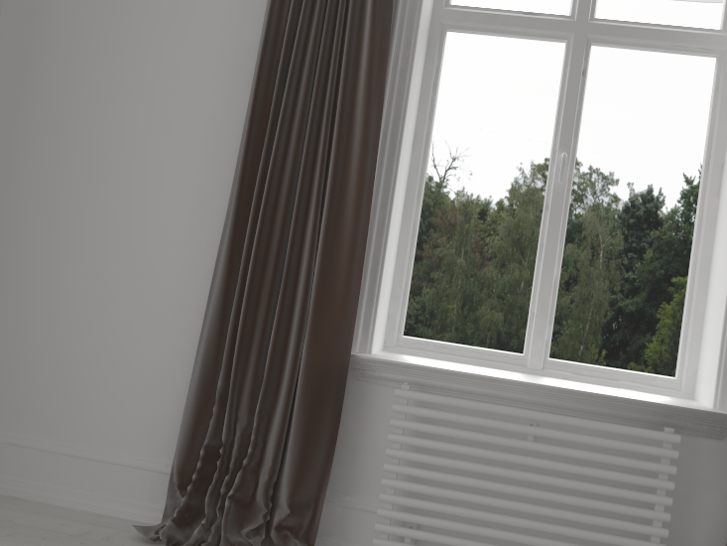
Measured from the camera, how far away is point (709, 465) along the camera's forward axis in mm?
2764

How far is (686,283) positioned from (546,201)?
1.89 feet

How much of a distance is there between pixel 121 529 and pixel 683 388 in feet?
6.48

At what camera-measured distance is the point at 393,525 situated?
2.82m

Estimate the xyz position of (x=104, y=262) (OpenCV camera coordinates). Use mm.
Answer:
(-913, -37, 3115)

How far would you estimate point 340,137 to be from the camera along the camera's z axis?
113 inches

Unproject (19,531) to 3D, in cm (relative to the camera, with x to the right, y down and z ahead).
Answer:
(-106, 80, 275)

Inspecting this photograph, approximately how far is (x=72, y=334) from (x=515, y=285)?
1.60m

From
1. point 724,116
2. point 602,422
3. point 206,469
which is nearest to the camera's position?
point 602,422

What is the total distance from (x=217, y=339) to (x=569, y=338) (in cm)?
126

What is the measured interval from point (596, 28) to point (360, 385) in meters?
1.56

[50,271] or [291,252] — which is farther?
[50,271]

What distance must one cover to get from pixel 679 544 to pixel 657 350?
0.69 m

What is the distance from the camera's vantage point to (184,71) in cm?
310

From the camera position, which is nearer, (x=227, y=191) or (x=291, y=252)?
(x=291, y=252)

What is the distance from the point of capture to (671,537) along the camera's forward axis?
2.77 metres

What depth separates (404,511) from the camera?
290cm

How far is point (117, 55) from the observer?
3143 millimetres

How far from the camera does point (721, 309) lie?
2.85 m

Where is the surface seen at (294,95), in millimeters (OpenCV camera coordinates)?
(-231, -589, 2912)

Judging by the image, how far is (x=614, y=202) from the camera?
3.19m

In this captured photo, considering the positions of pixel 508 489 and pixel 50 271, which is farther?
pixel 50 271

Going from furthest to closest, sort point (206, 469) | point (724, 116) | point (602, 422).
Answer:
point (724, 116)
point (206, 469)
point (602, 422)
